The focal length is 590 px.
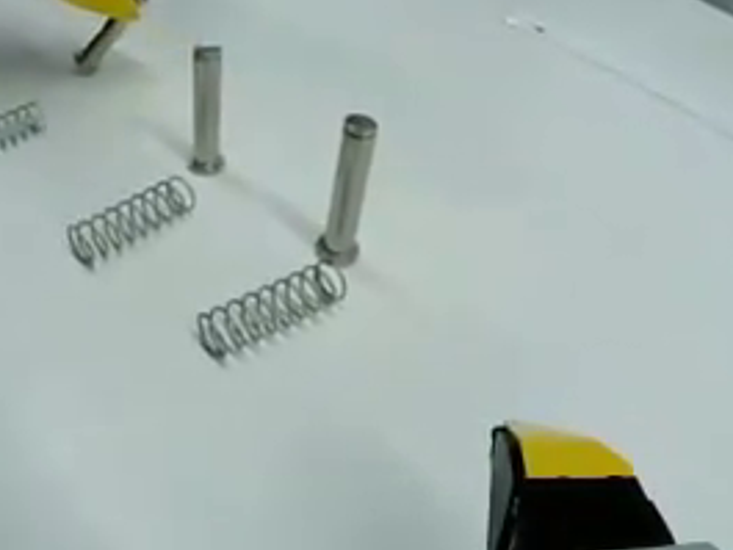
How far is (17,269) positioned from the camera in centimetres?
18.8

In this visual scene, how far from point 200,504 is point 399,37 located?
360 millimetres

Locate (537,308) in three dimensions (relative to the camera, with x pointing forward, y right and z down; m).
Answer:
(0.227, 0.069, 0.015)

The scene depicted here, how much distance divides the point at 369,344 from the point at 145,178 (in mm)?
125

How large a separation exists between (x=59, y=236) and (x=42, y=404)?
0.261ft

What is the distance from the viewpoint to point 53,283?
188 mm

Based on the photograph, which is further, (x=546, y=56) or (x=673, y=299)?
(x=546, y=56)

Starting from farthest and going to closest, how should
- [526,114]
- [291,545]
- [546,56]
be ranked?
[546,56], [526,114], [291,545]

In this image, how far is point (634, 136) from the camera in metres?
0.358

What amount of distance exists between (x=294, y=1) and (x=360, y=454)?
39.0 cm

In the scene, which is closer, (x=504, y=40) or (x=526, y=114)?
(x=526, y=114)

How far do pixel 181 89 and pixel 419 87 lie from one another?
0.146m

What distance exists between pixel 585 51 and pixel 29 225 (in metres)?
0.457

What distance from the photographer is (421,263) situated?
0.234 meters

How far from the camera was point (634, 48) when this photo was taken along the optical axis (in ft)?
1.666

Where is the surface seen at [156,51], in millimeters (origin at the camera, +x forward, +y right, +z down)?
(337, -131, -144)

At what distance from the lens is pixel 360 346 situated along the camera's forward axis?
19.8 cm

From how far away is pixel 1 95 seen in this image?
10.72 inches

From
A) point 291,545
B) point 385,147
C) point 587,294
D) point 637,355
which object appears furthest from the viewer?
point 385,147

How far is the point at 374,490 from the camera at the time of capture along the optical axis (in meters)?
0.161

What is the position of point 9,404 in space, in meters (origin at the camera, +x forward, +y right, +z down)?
(0.150, -0.103, 0.044)

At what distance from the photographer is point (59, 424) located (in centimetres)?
15.1

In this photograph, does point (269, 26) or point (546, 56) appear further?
point (546, 56)
